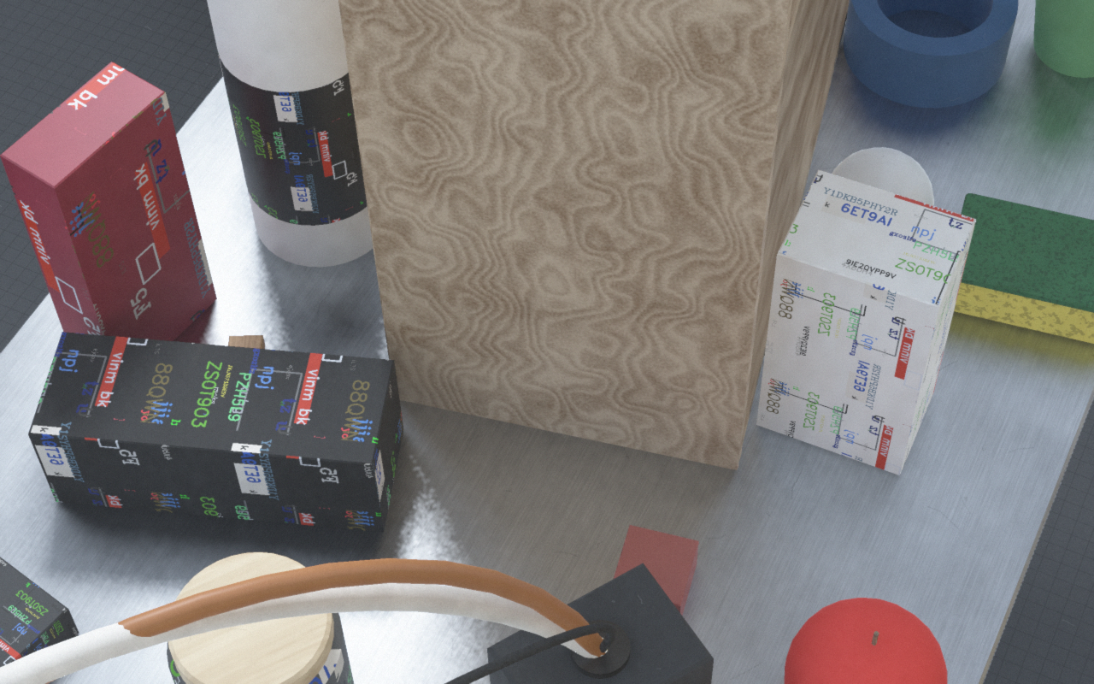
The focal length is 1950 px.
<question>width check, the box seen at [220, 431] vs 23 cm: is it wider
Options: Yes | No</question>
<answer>No</answer>
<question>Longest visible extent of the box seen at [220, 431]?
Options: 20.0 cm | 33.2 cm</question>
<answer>20.0 cm</answer>
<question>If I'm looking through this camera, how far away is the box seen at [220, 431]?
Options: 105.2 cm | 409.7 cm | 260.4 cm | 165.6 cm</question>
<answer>105.2 cm</answer>
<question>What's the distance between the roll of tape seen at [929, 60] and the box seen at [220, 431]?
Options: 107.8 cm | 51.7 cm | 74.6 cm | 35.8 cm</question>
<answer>51.7 cm</answer>
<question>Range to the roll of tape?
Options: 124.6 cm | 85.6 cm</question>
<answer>124.6 cm</answer>
